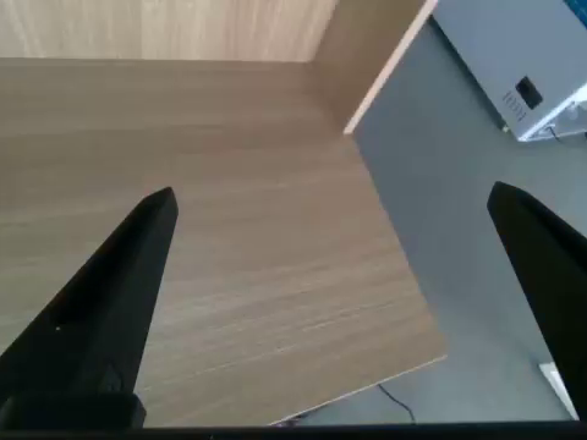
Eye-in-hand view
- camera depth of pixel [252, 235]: 0.490 metres
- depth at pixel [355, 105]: 0.595 metres
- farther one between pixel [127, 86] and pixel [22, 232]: Pixel [127, 86]
